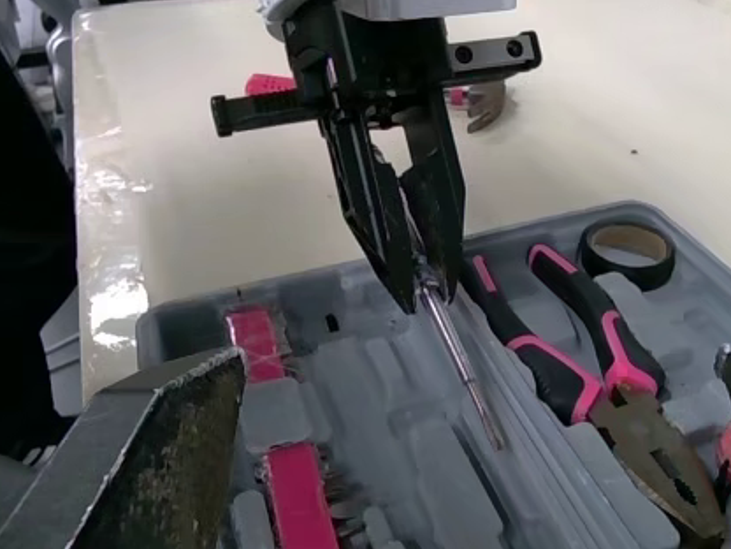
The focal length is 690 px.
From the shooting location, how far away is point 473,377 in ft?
0.802

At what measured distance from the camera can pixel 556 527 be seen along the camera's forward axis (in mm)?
200

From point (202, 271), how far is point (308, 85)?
0.448ft

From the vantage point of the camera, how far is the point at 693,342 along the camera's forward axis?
264 millimetres

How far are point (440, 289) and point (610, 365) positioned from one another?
0.069 metres

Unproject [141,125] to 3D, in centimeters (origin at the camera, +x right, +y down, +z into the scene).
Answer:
(-15.2, -10.0, 49.2)

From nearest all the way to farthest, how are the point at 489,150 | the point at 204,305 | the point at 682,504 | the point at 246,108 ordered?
the point at 682,504
the point at 246,108
the point at 204,305
the point at 489,150

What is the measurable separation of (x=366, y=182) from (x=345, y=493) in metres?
0.103

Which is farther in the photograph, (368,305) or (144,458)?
(368,305)

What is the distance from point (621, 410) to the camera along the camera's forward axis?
23.2cm

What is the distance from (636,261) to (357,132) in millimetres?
142

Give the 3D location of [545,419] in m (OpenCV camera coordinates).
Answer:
(0.061, 0.049, 0.230)

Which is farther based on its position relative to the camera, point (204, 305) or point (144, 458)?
point (204, 305)

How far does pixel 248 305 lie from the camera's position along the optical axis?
0.293 meters

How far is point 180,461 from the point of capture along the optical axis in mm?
77

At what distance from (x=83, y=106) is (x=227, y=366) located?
48.4 centimetres

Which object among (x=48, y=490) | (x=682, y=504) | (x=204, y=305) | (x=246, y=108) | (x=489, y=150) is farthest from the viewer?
(x=489, y=150)

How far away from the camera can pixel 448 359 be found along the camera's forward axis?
260mm

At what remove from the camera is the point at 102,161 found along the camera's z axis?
17.97 inches

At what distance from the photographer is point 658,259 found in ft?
0.978

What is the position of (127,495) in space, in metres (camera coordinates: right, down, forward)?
(-0.022, 0.021, 0.065)

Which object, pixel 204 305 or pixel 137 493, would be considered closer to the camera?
pixel 137 493

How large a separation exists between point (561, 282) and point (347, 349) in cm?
9.4
